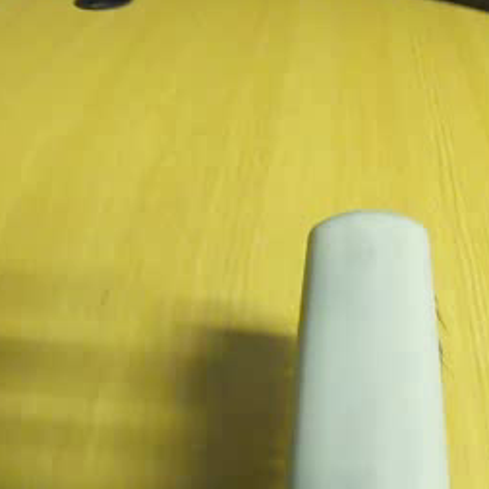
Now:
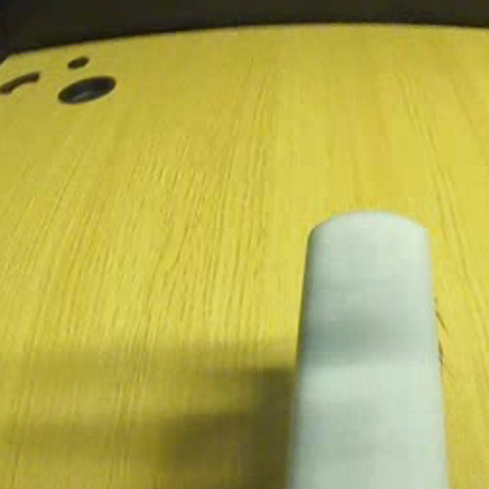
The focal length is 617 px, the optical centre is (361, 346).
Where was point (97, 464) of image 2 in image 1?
[58, 407]
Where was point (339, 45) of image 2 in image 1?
[357, 9]
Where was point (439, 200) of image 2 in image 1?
[442, 174]
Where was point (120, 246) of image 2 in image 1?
[110, 167]
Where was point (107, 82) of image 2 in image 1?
out of view
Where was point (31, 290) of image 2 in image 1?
[8, 200]
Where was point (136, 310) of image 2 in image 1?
[120, 235]
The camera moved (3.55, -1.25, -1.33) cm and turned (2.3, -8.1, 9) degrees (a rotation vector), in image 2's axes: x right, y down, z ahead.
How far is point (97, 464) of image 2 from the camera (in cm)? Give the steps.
Same point in image 1: (58, 407)
Lens distortion: too large to triangulate
Estimated depth ≈ 25.8 cm
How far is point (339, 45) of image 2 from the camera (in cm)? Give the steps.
Same point in image 1: (357, 9)
Lens distortion: too large to triangulate
Estimated depth ≈ 54.2 cm
